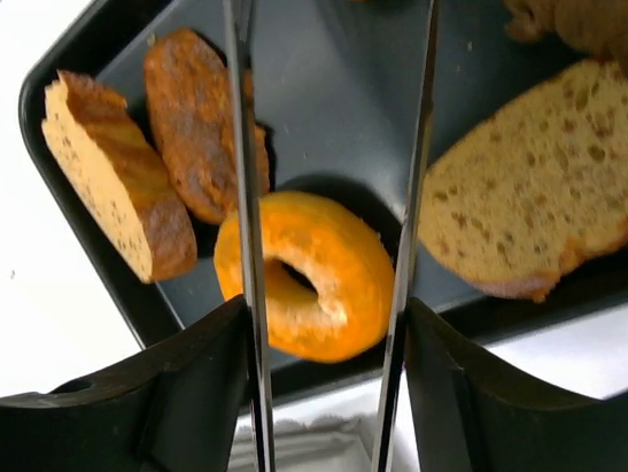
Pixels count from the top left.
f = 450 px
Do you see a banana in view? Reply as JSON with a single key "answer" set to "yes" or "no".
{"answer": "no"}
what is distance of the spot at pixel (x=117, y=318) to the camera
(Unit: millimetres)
339 mm.
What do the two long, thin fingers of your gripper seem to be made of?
They seem to be made of shiny metal.
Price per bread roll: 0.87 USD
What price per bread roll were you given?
0.87 USD
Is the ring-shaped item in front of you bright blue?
No, the ring-shaped item is orange-yellow, not blue.
